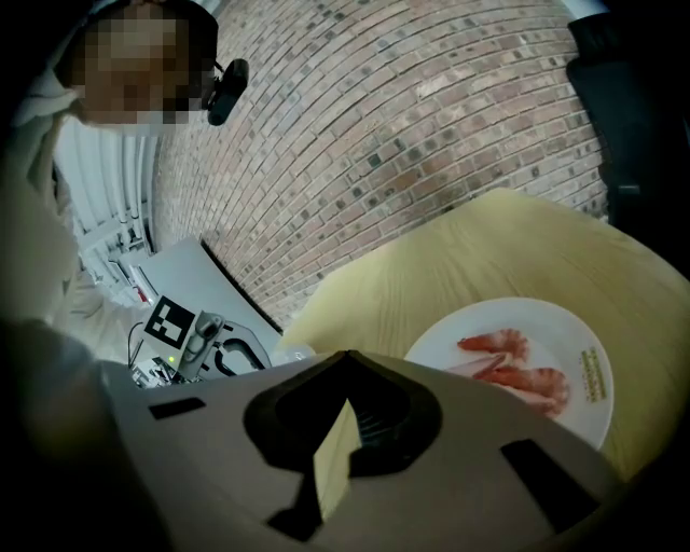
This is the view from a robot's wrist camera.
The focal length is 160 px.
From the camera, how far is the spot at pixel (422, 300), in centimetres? approximately 20.0 centimetres
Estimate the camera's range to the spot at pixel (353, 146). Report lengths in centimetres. approximately 51.2 centimetres
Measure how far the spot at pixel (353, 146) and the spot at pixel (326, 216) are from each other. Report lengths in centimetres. approximately 30.9 centimetres
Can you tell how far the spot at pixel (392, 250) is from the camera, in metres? approximately 0.407 metres
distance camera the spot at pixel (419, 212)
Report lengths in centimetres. approximately 57.3 centimetres
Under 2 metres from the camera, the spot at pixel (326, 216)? yes
